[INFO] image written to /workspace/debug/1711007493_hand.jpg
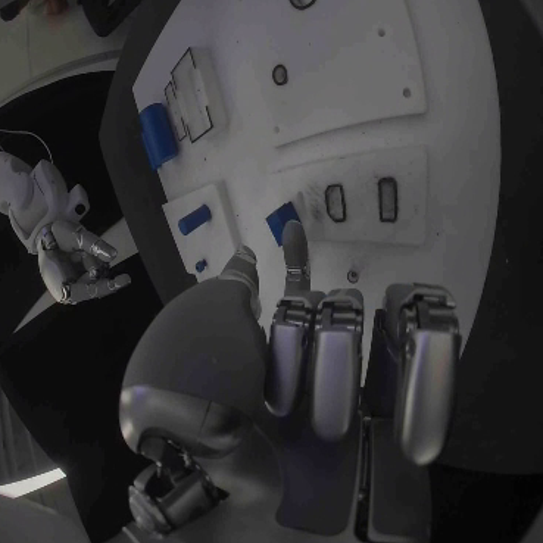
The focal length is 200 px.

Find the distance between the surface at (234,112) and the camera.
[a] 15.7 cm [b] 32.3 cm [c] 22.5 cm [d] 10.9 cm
[a] 15.7 cm
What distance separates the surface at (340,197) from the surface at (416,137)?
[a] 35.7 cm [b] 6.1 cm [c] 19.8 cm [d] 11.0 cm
[b] 6.1 cm
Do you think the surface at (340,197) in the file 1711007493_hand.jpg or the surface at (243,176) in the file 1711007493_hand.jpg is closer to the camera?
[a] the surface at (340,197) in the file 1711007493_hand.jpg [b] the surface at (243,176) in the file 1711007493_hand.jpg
[a] the surface at (340,197) in the file 1711007493_hand.jpg
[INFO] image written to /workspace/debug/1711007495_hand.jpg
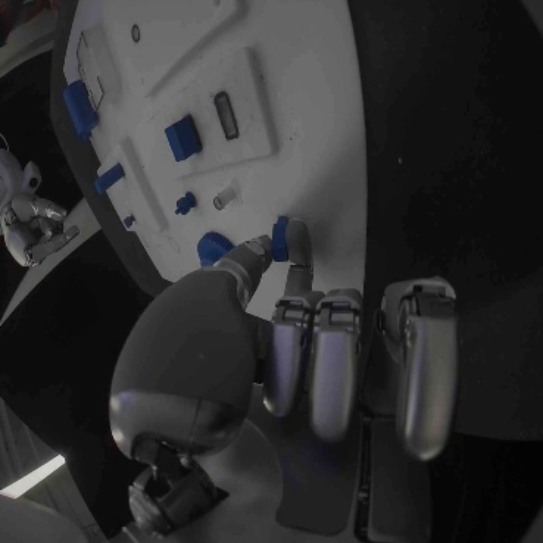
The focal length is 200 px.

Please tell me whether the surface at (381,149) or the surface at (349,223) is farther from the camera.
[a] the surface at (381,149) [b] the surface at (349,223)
[b] the surface at (349,223)
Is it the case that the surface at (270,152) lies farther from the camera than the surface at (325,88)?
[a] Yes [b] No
[a] Yes
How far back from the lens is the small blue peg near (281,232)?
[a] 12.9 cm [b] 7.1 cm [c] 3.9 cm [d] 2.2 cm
[a] 12.9 cm
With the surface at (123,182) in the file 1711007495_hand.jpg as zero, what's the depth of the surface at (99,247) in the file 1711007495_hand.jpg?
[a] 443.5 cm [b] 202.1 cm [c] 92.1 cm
[c] 92.1 cm
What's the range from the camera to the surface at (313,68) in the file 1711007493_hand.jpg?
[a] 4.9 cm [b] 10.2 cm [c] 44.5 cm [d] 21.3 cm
[b] 10.2 cm
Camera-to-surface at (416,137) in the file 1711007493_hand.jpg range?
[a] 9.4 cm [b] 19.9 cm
[a] 9.4 cm
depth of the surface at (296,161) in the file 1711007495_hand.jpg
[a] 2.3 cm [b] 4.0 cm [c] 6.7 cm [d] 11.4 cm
[d] 11.4 cm
